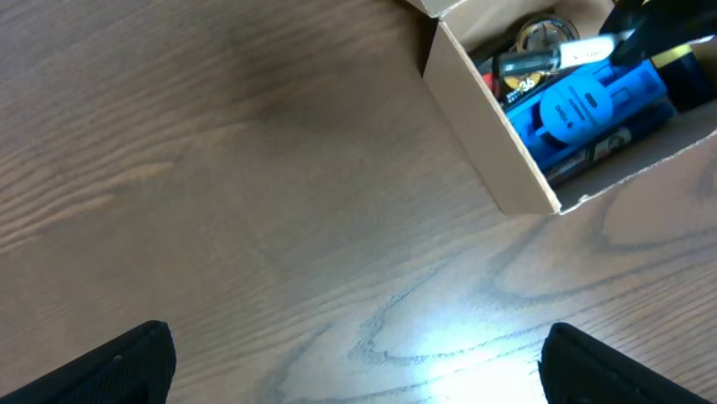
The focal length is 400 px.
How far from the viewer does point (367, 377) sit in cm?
32.6

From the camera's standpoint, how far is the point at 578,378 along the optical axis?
8.0cm

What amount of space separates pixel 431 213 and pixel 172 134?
9.14 inches

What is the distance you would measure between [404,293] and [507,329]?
0.288ft

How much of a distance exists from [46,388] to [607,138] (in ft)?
1.164

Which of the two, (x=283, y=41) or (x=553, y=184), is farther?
(x=283, y=41)

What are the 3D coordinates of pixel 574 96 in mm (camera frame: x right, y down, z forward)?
(161, -78, 300)

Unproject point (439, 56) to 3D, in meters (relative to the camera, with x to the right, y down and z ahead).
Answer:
(0.054, -0.097, 0.268)

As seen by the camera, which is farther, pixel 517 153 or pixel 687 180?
pixel 687 180

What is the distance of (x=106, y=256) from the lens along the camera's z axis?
34.2 cm

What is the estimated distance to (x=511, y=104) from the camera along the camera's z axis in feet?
1.007

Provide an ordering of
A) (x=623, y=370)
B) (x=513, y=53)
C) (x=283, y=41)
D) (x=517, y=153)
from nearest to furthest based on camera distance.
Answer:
1. (x=623, y=370)
2. (x=517, y=153)
3. (x=513, y=53)
4. (x=283, y=41)

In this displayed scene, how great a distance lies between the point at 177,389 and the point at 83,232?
0.518 ft

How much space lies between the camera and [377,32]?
0.341 meters

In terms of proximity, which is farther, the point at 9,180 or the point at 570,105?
the point at 9,180

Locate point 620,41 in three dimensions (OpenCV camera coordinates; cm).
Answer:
(15.4, -9.4, 23.6)

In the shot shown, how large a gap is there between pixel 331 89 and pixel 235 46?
94 mm

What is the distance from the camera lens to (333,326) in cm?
32.9

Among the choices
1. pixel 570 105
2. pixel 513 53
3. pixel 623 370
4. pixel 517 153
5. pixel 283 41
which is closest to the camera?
pixel 623 370

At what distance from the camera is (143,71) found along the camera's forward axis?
349 mm

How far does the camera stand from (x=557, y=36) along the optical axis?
0.298 m

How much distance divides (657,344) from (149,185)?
43.7cm

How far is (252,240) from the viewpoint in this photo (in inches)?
13.24
